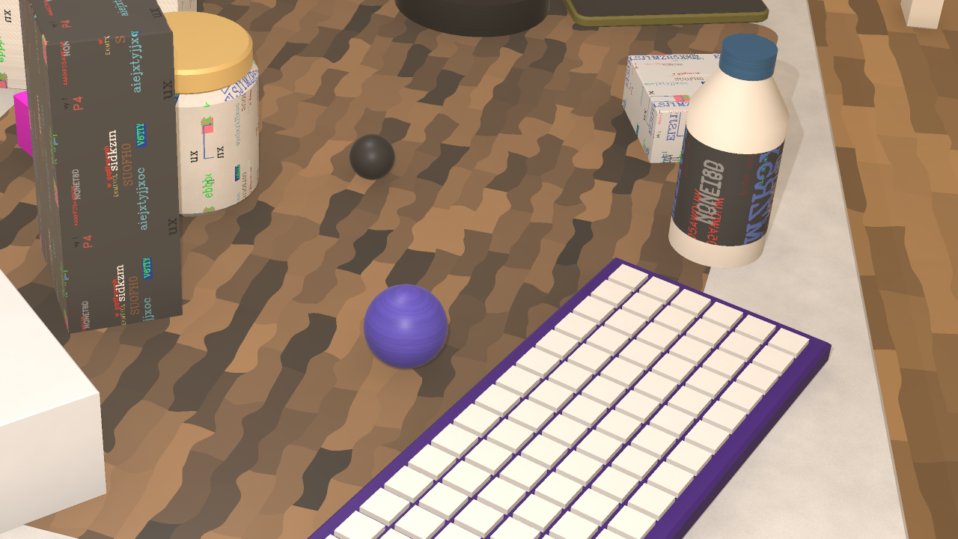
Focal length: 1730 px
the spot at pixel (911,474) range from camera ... 224 centimetres
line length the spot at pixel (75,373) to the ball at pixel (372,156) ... 30 centimetres
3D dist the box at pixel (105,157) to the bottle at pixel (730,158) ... 33 centimetres
